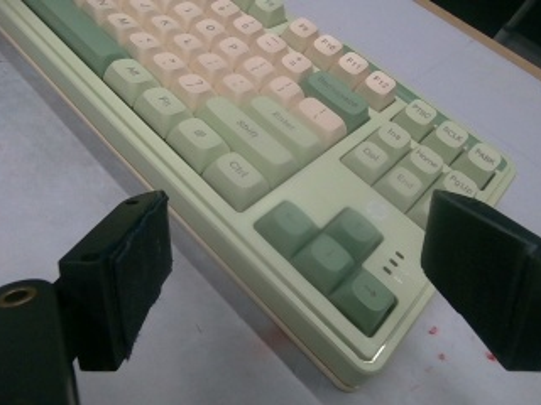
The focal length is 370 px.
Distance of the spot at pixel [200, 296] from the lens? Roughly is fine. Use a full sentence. The distance between the lens and the spot at pixel [200, 296] is 0.14 meters.
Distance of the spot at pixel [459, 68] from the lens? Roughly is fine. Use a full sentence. The distance between the lens and the spot at pixel [459, 68] is 0.33 meters.
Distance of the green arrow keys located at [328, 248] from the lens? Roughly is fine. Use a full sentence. The distance between the lens and the green arrow keys located at [328, 248] is 0.13 meters.
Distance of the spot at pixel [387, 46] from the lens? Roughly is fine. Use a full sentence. The distance between the lens and the spot at pixel [387, 46] is 0.32 meters.
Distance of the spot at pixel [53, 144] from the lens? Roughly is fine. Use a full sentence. The distance between the lens and the spot at pixel [53, 144] is 0.16 meters.
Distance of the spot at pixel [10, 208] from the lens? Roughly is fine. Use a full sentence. The distance between the lens and the spot at pixel [10, 208] is 0.14 meters.
